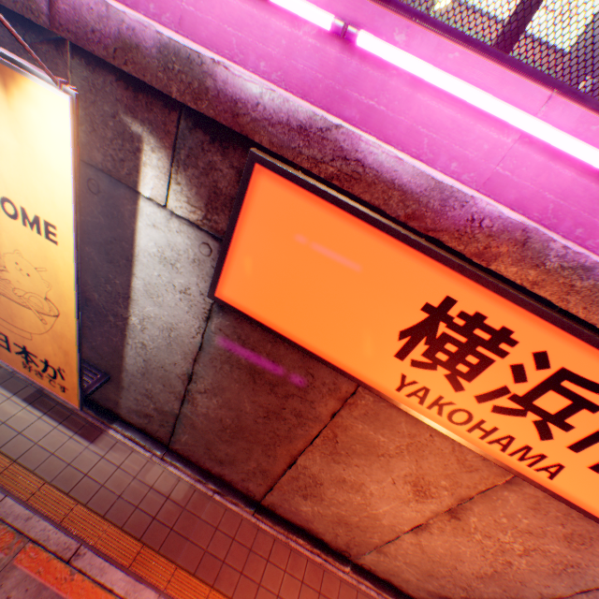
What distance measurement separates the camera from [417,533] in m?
4.50

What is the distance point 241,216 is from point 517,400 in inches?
123

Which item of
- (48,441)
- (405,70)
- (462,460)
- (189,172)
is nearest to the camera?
(405,70)

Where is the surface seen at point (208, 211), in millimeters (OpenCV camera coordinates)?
(-924, -895, 3031)

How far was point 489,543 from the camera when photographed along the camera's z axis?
411cm

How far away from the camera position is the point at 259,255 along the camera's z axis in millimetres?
2965

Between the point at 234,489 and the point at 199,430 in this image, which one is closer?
the point at 199,430

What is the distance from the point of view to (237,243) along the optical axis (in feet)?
9.78

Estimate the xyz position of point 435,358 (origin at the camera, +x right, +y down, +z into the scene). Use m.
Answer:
(1.31, 0.57, 2.88)

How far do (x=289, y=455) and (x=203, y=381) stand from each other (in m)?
1.75

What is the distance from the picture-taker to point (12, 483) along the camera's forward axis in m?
4.68

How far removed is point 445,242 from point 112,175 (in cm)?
337

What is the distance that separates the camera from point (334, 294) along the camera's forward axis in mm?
2900

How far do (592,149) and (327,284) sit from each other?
2.13m

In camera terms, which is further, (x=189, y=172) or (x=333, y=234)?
(x=189, y=172)

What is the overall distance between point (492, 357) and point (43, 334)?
525 centimetres

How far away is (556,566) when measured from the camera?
3.89 meters

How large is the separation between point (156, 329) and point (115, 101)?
8.87 ft

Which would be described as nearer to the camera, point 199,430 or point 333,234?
point 333,234

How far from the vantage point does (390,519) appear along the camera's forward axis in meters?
4.57

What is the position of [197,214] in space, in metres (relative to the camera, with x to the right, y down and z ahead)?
(-1.06, -0.87, 3.09)

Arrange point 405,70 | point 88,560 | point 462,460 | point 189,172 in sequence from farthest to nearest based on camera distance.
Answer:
point 88,560, point 462,460, point 189,172, point 405,70

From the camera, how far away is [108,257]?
3.86 meters
